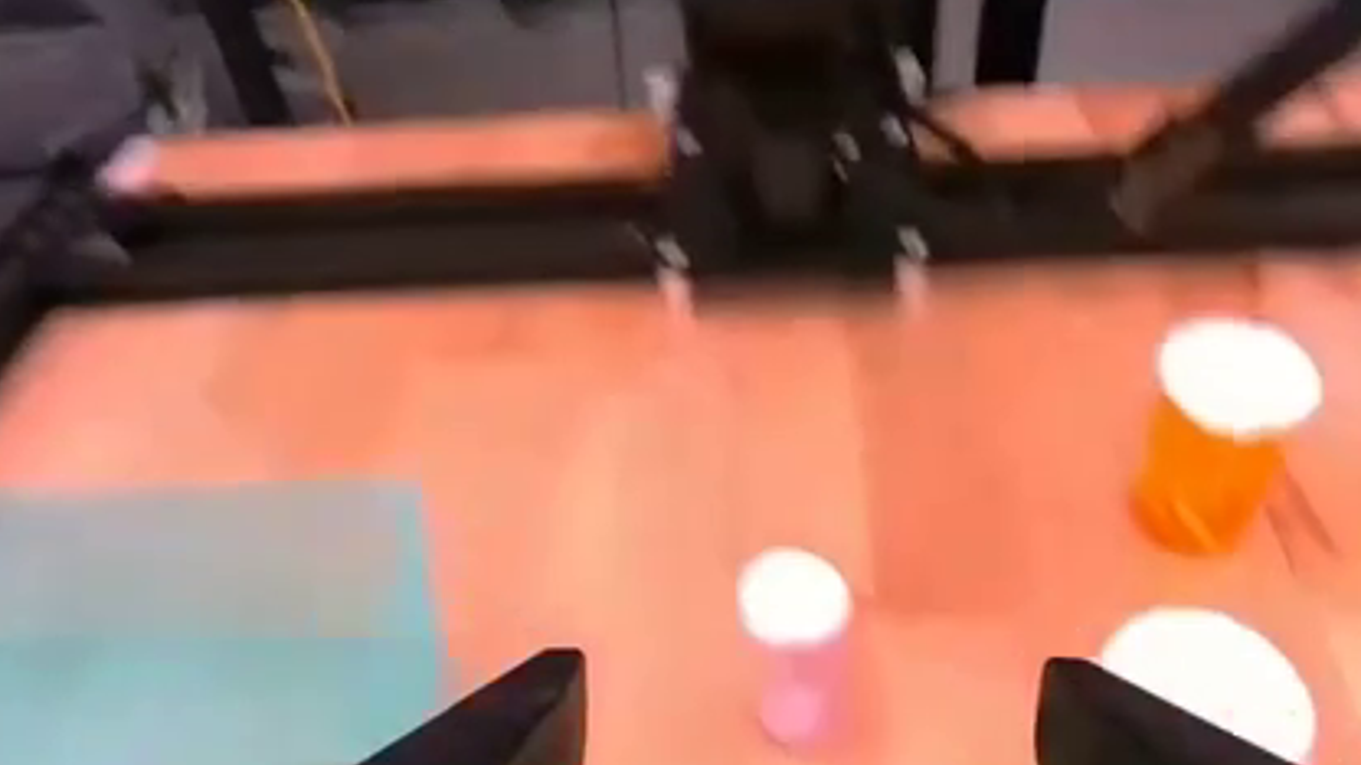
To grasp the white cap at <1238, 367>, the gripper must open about 0.048 meters.
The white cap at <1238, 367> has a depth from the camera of 0.331 meters.
